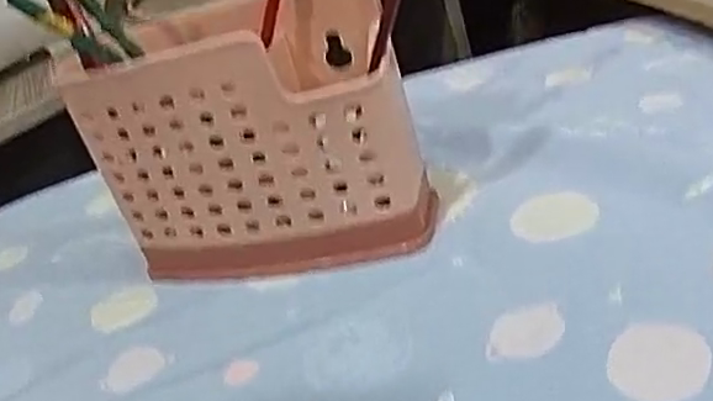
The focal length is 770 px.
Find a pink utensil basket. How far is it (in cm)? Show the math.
Position in the image: (243, 159)
Edge pixels: (206, 6), (283, 272)
Apparent size = sqrt((283 - 206)^2 + (272 - 6)^2) = 277 px
Actual size ≈ 16.2 cm
Distance = focal length * actual size / apparent size = 770 * 16.2 / 277 = 45.0 cm
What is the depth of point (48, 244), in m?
0.578
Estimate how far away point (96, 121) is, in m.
0.423
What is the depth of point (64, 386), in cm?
42.7
